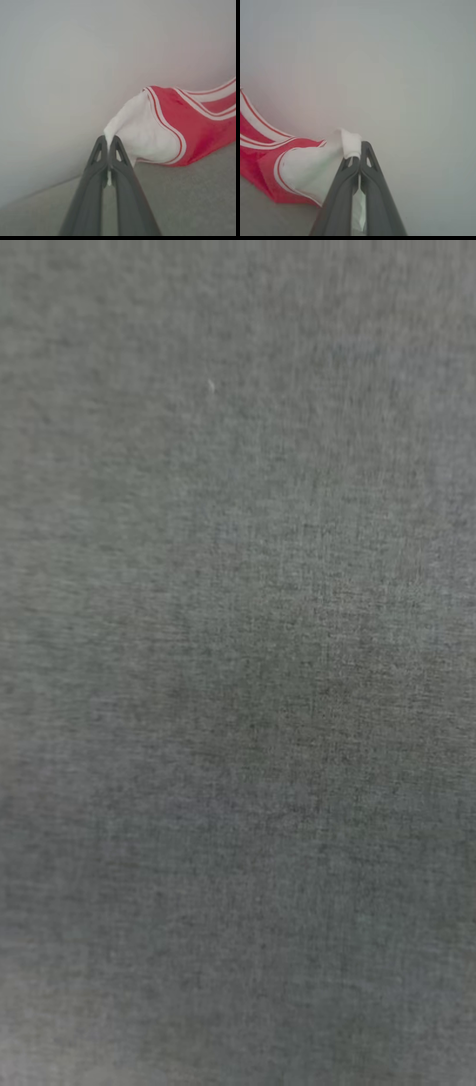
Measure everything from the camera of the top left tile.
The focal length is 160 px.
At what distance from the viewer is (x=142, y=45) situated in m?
0.268

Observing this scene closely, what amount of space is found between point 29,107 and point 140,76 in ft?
0.628

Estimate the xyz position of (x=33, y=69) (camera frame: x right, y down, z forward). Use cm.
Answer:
(-13.4, -7.7, 24.7)

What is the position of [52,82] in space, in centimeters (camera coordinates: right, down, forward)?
(-10.7, -5.7, 25.6)

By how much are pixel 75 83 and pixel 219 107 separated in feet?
0.767

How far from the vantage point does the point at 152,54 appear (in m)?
0.270

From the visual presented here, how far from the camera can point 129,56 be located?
266 millimetres

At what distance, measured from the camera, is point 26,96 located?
0.828 ft

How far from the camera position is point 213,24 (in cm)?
27.9

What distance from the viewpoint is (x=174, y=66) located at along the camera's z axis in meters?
0.272

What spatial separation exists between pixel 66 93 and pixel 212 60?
0.250 meters

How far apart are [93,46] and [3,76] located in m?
0.150

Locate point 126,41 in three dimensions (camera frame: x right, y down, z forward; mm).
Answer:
(13, -127, 263)

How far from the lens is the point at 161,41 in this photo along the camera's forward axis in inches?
10.68

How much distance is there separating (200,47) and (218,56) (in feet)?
0.107

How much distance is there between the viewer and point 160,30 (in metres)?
0.269

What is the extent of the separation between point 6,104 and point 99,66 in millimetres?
164

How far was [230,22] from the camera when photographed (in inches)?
11.01
